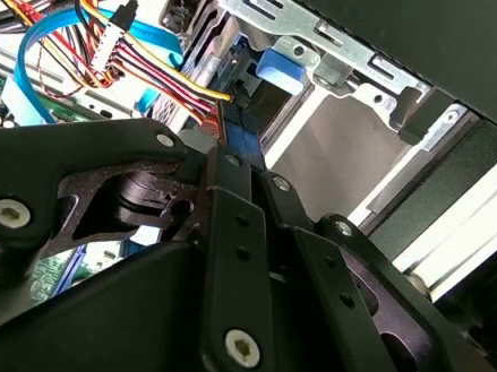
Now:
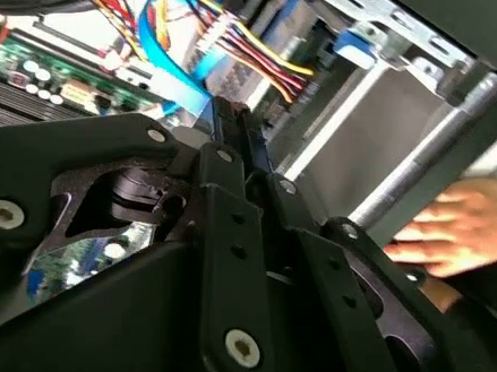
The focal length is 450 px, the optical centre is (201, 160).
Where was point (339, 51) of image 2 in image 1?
[260, 73]
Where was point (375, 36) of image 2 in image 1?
[304, 56]
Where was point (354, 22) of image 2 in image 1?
[275, 37]
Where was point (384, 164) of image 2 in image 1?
[346, 209]
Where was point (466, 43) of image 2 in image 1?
[411, 65]
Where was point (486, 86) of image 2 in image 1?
[449, 120]
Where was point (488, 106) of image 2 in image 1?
[453, 144]
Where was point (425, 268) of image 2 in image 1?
hidden
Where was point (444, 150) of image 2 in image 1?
[402, 197]
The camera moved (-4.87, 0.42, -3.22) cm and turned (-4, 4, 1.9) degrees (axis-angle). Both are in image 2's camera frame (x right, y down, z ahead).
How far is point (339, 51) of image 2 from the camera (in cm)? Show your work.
Match in image 1: (260, 73)
Lens distortion: small
With the camera's turn undone = (260, 73) rotated by (4, -4, -1.9) degrees = (226, 39)
Disparity in x = 226 − 339 = -113 px
Pixels from centre = 226 − 201 = 25 px
Depth = (focal length × move right − pixels from centre × move ahead) / disparity = (450 × (-4.87) − 25 × (-3.22)) / (-113) = (-2191.5 − (-80.5)) / (-113) = -2111 / (-113) = 18.7 cm
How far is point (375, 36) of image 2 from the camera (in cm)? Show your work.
Match in image 1: (304, 56)
Lens distortion: small
With the camera's turn undone = (304, 56) rotated by (4, -4, -1.9) degrees = (269, 21)
Disparity in x = 269 − 375 = -106 px
Pixels from centre = 269 − 201 = 68 px
Depth = (focal length × move right − pixels from centre × move ahead) / disparity = (450 × (-4.87) − 68 × (-3.22)) / (-106) = (-2191.5 − (-218.96)) / (-106) = -1972.54 / (-106) = 18.6 cm
